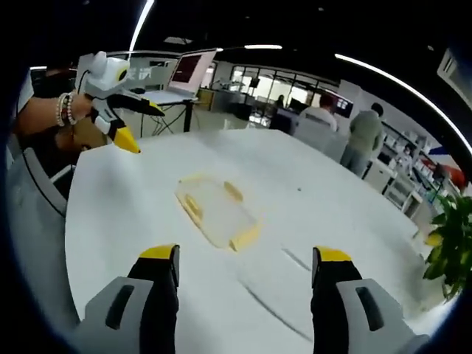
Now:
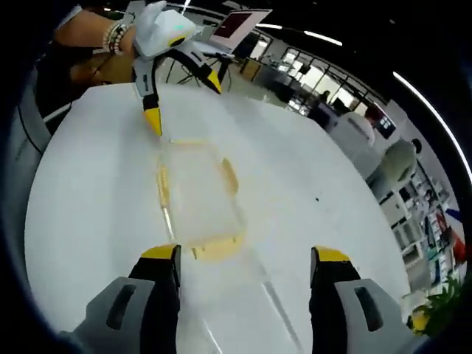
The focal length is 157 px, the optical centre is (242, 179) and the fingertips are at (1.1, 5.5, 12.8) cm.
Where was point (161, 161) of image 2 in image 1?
[180, 195]
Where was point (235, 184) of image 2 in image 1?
[239, 196]
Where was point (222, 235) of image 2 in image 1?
[243, 232]
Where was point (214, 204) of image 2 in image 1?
[231, 213]
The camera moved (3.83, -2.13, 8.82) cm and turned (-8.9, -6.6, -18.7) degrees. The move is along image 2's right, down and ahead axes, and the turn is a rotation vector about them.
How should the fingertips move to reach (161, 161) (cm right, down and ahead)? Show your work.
Same point in image 1: (180, 195)
Lens distortion: small
Without the rotation = (180, 195) rotated by (8.9, 6.6, 18.7) degrees = (202, 154)
Shift in x = 202 - 161 = 41 px
Pixels from centre = 202 - 242 = -40 px
Depth = (focal length · move right - pixels from centre · move ahead) / shift = (157 · 3.83 - (-40) · 8.82) / 41 = (601.31 - (-352.8)) / 41 = 954.11 / 41 = 23.3 cm
Right of the camera ≈ -13.4 cm
Down from the camera ≈ -2.9 cm
From the fingertips = (right, down, depth) - fingertips = (-13.4, -2.9, 23.3) - (1.1, 5.5, 12.8) = (-14.5, -8.4, 10.5) cm
If I closed now, would that point be between the fingertips? no
